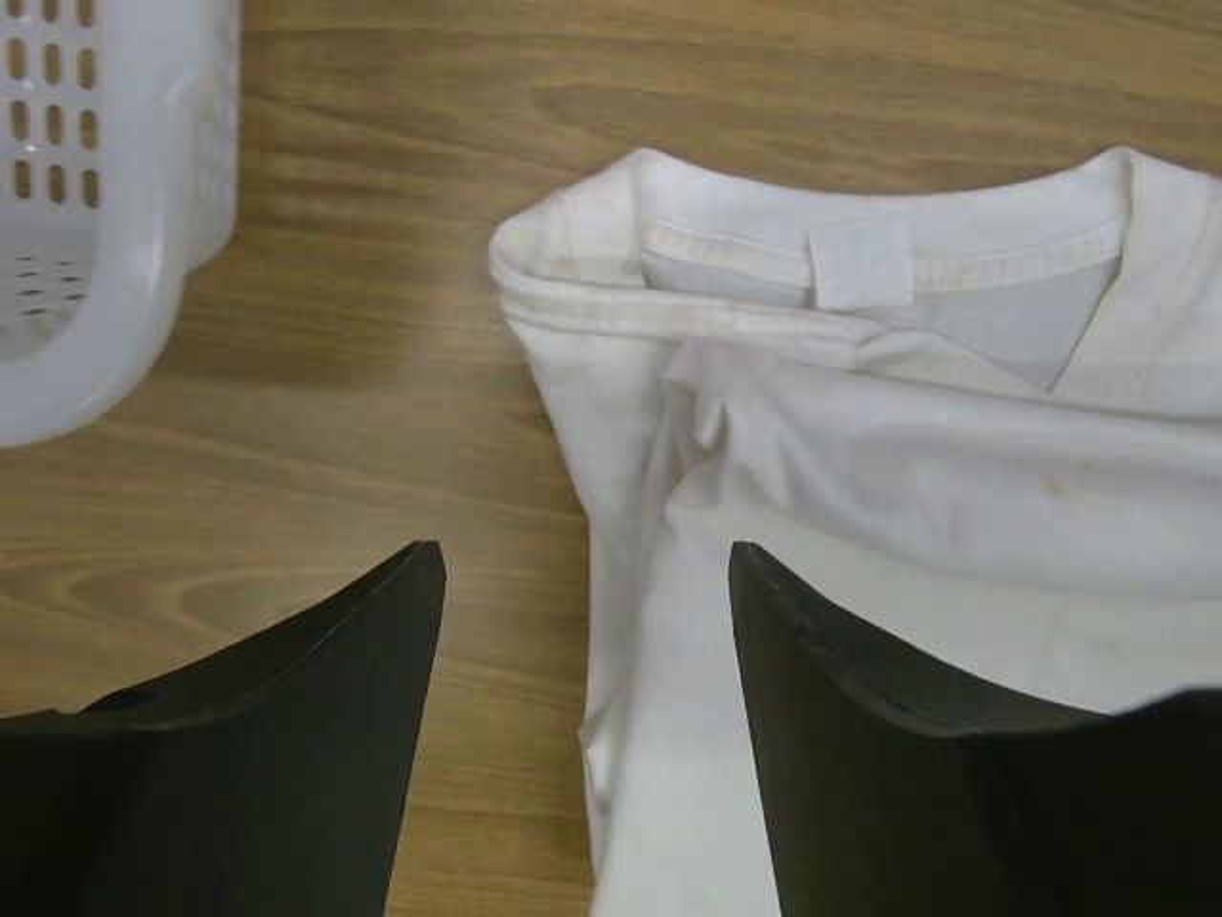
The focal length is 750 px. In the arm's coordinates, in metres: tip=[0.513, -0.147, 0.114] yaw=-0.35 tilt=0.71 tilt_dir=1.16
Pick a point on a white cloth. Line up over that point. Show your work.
White cloth: pixel (948, 400)
Spot straight below the gripper: (583, 488)
Offset right in the image ≈ 0.099 m
Offset up in the image ≈ 0.027 m
Image right, in the arm's axes = (cos(yaw), sin(yaw)) = (cos(-0.35), sin(-0.35)) = (0.939, -0.343)
Image up, in the arm's axes = (-sin(yaw), cos(yaw)) = (0.343, 0.939)
Move = offset right × image right + offset up × image up = 0.099 × (0.939, -0.343) + 0.027 × (0.343, 0.939) = (0.102, -0.009) m
Goal = tip + move = (0.513, -0.147) + (0.102, -0.009) = (0.615, -0.156) m
Length of the move = √(0.102² + (-0.009)²) = 0.102 m
Lined up already (within 0.02 m)? 0.102 ≥ 0.02, so no
